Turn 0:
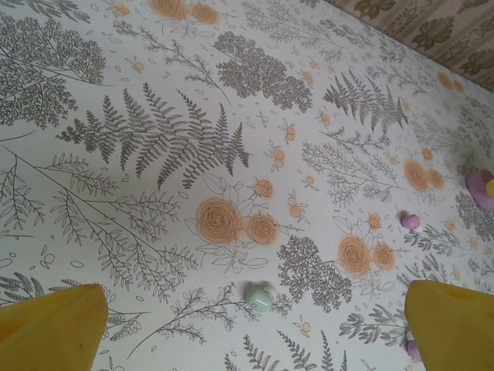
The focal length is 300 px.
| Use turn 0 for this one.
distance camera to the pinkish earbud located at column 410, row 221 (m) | 0.347 |
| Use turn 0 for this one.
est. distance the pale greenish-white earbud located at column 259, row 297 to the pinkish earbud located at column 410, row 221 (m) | 0.217 |
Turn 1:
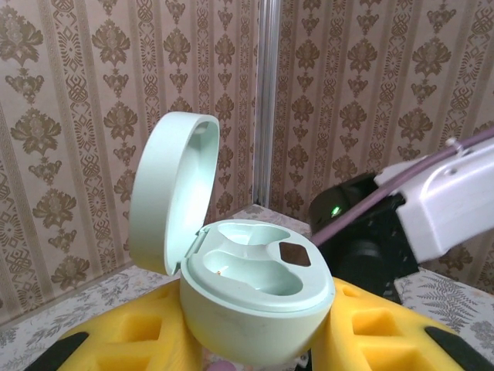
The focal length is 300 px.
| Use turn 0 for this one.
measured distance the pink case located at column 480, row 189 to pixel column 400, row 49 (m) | 0.267 |
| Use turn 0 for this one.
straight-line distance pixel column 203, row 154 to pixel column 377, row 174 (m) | 0.220 |
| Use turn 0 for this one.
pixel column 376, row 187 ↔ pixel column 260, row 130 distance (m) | 0.158 |
